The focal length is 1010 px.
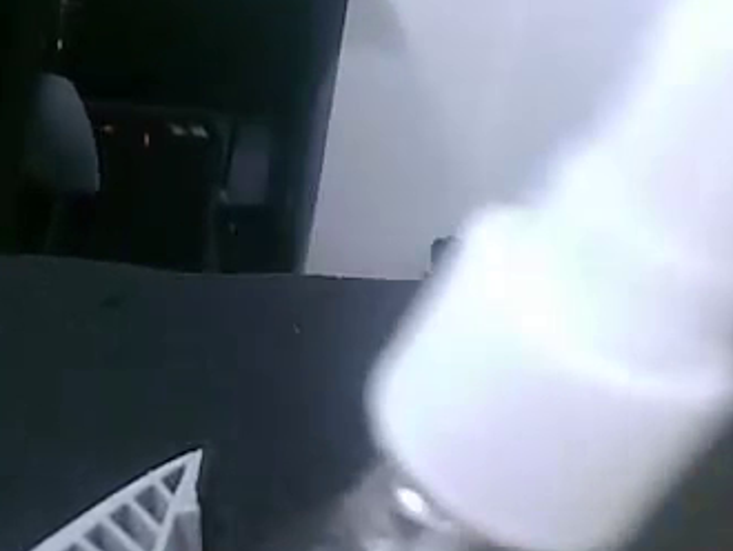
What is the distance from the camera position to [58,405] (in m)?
0.272

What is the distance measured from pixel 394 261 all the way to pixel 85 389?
1.552m

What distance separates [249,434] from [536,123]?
1.263m

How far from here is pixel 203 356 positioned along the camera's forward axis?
30.6 cm

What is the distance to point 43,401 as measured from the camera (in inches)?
10.75

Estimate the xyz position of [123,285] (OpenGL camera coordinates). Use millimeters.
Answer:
(-82, -3, -336)

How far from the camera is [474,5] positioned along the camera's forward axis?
1.637 meters

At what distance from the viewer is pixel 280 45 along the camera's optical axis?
1514 millimetres

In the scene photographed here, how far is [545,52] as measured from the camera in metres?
1.456

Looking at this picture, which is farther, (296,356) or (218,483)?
(296,356)

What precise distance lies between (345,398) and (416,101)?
145.8 centimetres

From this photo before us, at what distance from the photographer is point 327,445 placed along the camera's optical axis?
0.277 metres

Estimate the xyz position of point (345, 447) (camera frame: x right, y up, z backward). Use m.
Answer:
(-0.006, -0.048, -0.280)

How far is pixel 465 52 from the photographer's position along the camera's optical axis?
166.5cm

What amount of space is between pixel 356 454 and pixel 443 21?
1.462 metres

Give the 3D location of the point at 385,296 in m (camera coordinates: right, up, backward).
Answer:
(0.007, -0.008, -0.364)

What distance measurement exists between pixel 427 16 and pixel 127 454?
1.491 m

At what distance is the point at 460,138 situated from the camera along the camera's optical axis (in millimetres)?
1717

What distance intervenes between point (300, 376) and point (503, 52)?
1.368 m
